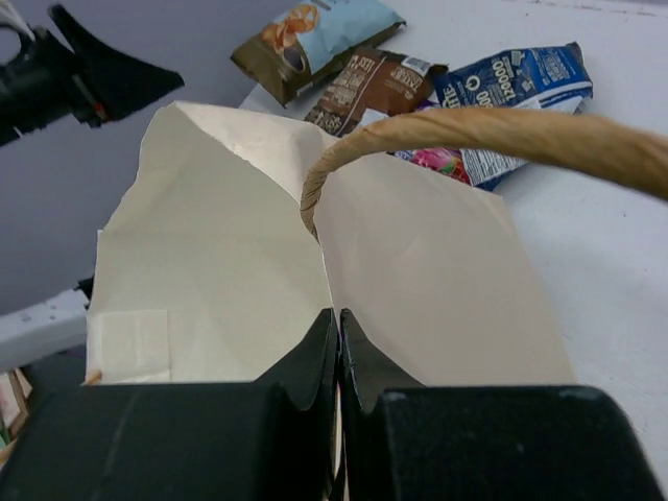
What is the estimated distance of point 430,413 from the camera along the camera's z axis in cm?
3.2

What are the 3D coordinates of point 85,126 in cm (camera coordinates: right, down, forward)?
(-42.8, -21.6, 67.5)

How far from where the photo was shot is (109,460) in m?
0.030

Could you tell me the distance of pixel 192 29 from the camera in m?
0.718

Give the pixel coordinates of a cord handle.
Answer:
(469,130)

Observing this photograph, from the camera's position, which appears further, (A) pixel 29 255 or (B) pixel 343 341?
(A) pixel 29 255

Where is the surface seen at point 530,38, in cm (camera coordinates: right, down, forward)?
(26.7, -31.1, 57.6)

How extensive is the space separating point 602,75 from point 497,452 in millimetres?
621

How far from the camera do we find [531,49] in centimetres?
45.6

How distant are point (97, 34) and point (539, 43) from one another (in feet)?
2.162

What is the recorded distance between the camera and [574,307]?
0.426 meters

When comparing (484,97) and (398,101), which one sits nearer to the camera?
(484,97)

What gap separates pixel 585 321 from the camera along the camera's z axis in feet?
1.367

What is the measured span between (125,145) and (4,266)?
0.291 metres

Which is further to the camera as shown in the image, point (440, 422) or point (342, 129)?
point (342, 129)

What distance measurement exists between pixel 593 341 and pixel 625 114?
275 mm

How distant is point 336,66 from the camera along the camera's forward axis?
27.21 inches

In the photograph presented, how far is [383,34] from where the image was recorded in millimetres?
688
